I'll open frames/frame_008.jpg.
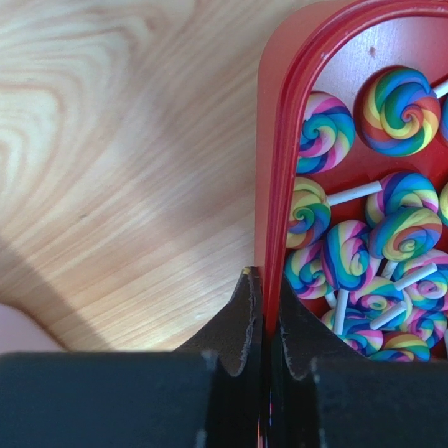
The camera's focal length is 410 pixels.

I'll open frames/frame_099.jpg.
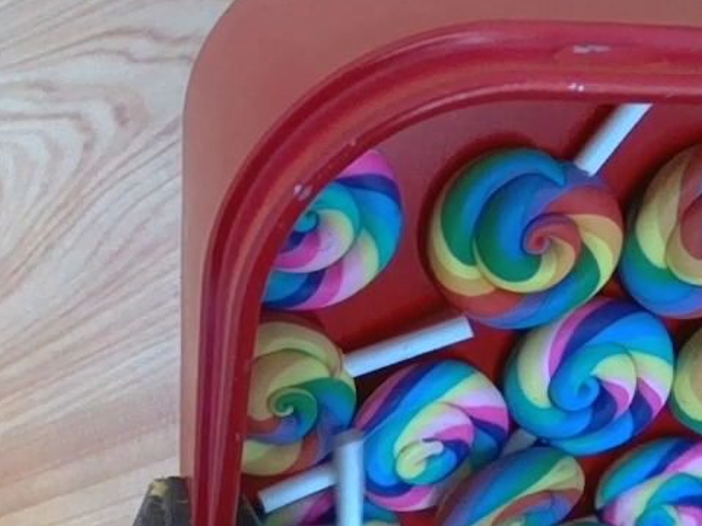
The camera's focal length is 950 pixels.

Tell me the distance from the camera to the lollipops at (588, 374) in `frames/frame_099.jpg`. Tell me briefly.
Roughly 15.8 centimeters from the viewpoint.

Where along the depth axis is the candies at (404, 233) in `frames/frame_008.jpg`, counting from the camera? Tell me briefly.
About 14.6 centimeters from the camera.

